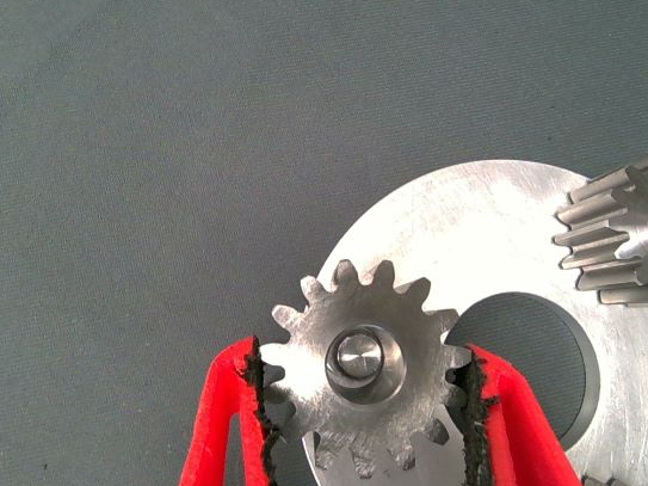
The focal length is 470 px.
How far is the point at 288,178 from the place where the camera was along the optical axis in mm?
153

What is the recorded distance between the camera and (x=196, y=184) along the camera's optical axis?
15.0cm

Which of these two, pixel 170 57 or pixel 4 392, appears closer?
pixel 4 392

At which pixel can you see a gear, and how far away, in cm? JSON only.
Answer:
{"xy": [358, 367], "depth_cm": 8.8}

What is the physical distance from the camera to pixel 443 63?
0.541 feet

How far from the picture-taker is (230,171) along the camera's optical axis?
15.1cm

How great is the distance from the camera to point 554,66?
0.552 feet

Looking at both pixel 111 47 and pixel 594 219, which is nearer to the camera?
pixel 594 219

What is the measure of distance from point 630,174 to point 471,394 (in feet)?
0.269

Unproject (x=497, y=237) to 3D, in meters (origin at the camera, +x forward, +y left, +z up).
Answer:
(0.147, -0.054, 0.002)

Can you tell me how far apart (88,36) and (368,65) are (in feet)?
0.316

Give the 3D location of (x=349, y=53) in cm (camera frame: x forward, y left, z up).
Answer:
(16.2, -0.9, 6.6)

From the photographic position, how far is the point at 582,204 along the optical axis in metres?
0.136

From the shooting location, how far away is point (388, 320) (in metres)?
0.091

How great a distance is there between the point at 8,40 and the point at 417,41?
0.140m

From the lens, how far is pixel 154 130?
0.152m
